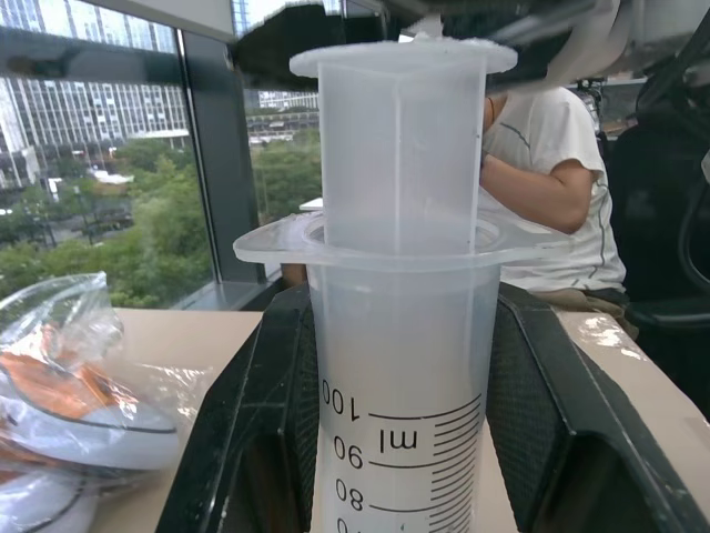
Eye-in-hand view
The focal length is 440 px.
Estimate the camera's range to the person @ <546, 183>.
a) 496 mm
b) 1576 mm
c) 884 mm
c
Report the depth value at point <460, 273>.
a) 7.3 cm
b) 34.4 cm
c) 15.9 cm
a
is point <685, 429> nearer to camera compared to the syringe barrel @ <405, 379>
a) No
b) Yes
a
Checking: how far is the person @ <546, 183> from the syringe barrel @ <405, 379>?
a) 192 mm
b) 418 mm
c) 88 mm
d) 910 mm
d
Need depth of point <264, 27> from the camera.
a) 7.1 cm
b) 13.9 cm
b
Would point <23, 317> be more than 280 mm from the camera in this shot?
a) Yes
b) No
a
